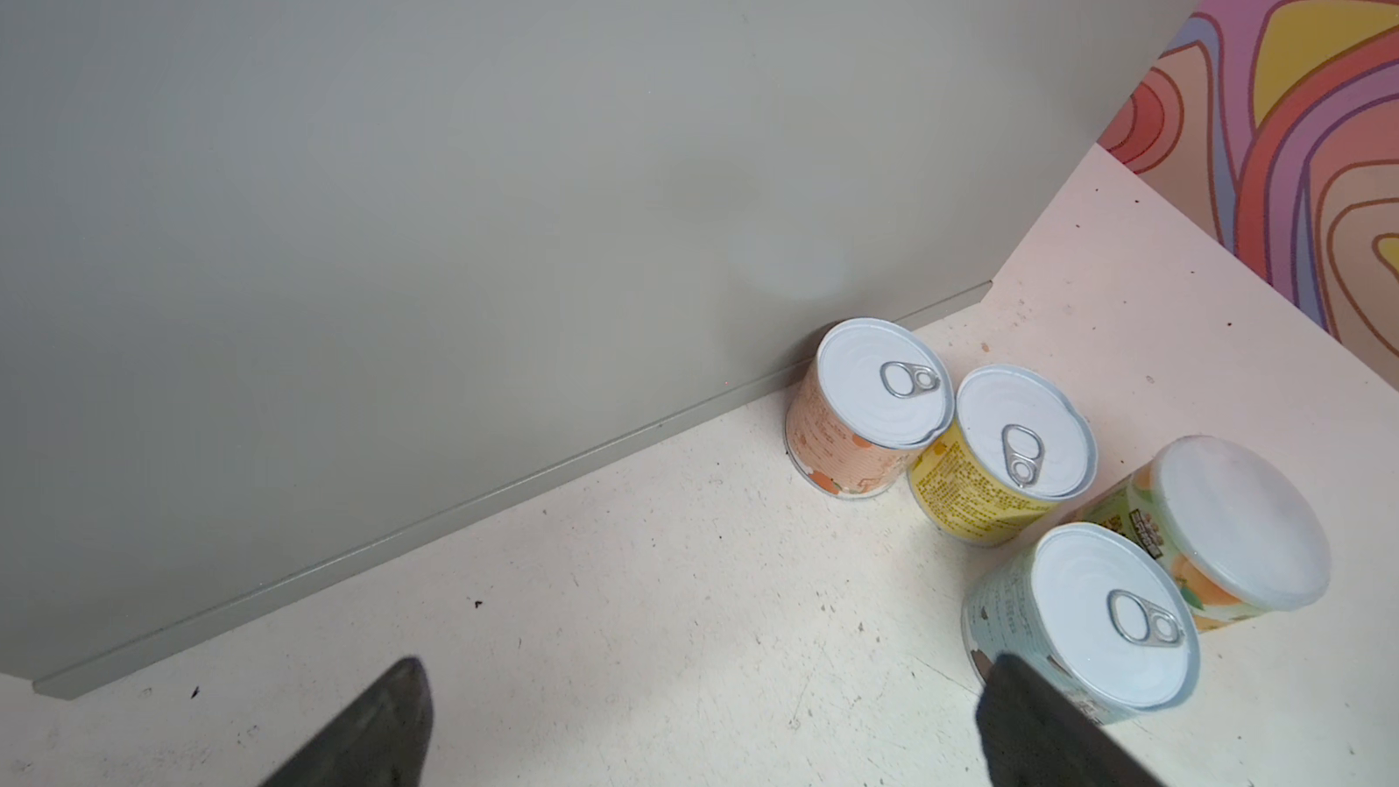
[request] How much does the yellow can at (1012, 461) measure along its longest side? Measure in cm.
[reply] 9.3 cm
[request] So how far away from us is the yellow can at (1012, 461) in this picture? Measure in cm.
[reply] 29.5 cm
